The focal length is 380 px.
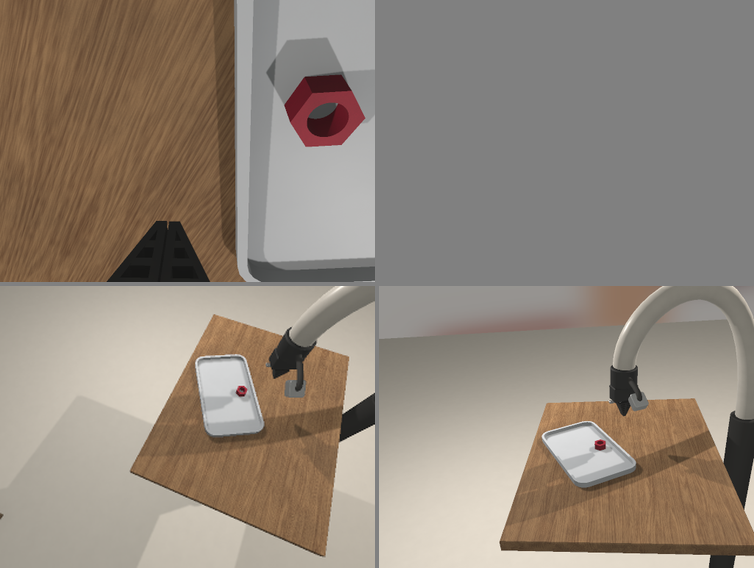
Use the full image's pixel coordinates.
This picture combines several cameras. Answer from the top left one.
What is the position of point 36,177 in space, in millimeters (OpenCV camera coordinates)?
(-93, 23, 239)

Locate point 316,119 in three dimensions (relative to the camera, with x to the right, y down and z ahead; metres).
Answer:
(0.070, -0.012, 0.204)

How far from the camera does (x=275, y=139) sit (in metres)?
0.214

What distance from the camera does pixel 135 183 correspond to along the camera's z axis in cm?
24.0

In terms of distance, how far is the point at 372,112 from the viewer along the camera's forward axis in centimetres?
20.2

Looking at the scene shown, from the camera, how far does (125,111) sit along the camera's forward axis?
0.684 ft

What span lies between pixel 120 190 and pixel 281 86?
0.120 meters

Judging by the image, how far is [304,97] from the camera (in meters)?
0.182

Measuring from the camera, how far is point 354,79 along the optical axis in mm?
190

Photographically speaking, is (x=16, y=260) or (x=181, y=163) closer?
(x=181, y=163)

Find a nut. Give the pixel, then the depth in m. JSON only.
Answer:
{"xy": [328, 124], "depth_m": 0.198}

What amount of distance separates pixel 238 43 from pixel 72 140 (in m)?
0.112

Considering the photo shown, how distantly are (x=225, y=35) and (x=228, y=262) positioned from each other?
7.03 inches

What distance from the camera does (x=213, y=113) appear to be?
208mm

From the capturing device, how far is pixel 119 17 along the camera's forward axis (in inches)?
6.99

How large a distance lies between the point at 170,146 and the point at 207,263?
11.4cm
